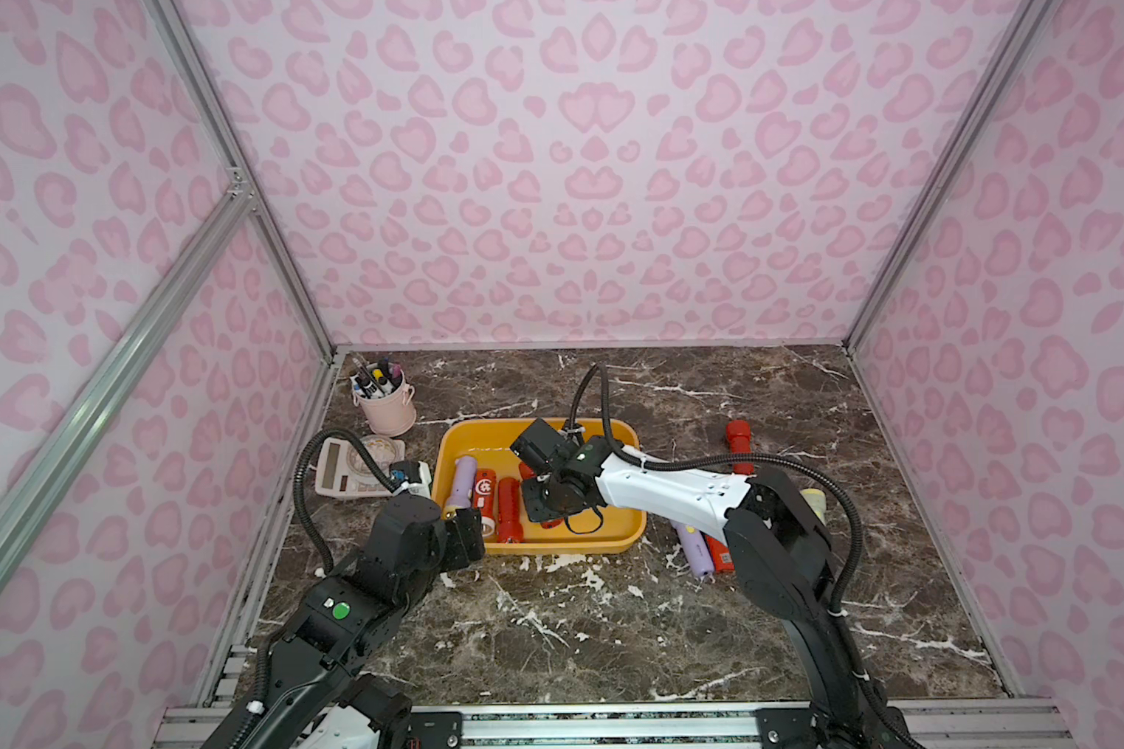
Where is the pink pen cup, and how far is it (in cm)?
(391, 415), 107.1 cm
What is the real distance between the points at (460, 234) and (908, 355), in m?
0.91
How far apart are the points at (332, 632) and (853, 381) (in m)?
1.08
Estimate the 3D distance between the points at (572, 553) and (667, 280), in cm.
58.2
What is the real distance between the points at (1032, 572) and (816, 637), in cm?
49.3
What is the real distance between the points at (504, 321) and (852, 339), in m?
0.78
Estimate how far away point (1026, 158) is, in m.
0.81
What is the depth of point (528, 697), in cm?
79.0
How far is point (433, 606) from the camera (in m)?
0.87
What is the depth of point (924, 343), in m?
1.05
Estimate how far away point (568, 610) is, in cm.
86.6
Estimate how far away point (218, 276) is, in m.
0.92
